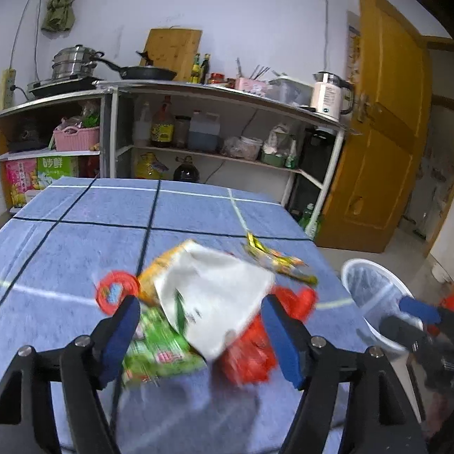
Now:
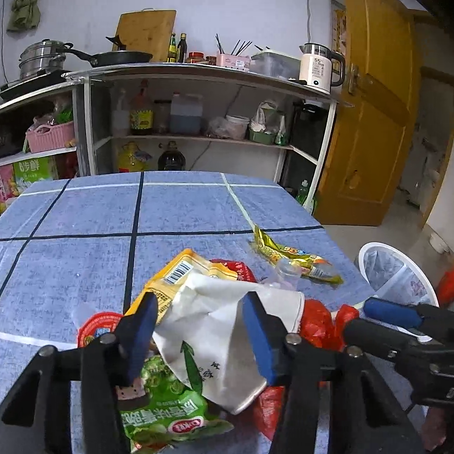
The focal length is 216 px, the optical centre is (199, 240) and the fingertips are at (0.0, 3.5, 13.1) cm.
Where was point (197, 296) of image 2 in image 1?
[192, 259]
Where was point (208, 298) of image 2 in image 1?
[200, 262]
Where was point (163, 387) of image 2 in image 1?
[157, 332]
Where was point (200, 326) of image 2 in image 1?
[191, 282]
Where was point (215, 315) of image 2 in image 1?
[203, 276]
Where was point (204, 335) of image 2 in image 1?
[192, 290]
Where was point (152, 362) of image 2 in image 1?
[151, 311]
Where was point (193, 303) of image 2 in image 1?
[188, 264]
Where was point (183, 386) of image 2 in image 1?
[172, 330]
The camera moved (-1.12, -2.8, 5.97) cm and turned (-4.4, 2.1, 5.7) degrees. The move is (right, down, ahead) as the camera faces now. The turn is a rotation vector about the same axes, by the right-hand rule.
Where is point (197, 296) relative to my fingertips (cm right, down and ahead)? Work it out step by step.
Match in image 1: (192, 259)
Lens distortion: small
Corrected for the turn = (192, 259) rotated by (4.4, -2.1, -5.7) degrees = (185, 243)
Shift in y = 243 - 296 = -53 px
Pixels from centre = 243 - 240 = 3 px
Depth = (focal length * move down - pixels from centre * move ahead) / shift = (216 * (-2.8) - 3 * 5.97) / (-53) = (-604.8 - 17.91) / (-53) = -622.71 / (-53) = 11.7 cm
Right of the camera = (x - centre x) * depth / focal length = (197 - 199) * 11.7 / 216 = -0.1 cm
Down from the camera = (y - centre y) * depth / focal length = (296 - 240) * 11.7 / 216 = 3.0 cm
From the fingertips = (right, down, depth) - fingertips = (-0.1, 3.0, 11.7) - (0.0, 3.5, 13.1) = (-0.1, -0.5, -1.4) cm
Would closing now pinch that exact spot? yes
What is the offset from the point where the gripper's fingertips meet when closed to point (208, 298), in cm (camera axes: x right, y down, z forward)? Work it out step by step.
Match in image 1: (200, 262)
Lens distortion: small
Corrected for the turn = (200, 262) rotated by (4.4, -2.1, -5.7) degrees = (193, 246)
Shift in y = 246 - 298 = -52 px
Pixels from centre = 246 - 240 = 6 px
Depth = (focal length * move down - pixels from centre * move ahead) / shift = (216 * (-2.8) - 6 * 5.97) / (-52) = (-604.8 - 35.82) / (-52) = -640.62 / (-52) = 12.3 cm
Right of the camera = (x - centre x) * depth / focal length = (208 - 199) * 12.3 / 216 = 0.5 cm
Down from the camera = (y - centre y) * depth / focal length = (298 - 240) * 12.3 / 216 = 3.3 cm
From the fingertips = (right, down, depth) - fingertips = (0.5, 3.3, 12.3) - (0.0, 3.5, 13.1) = (0.5, -0.2, -0.8) cm
Would closing now pinch that exact spot? yes
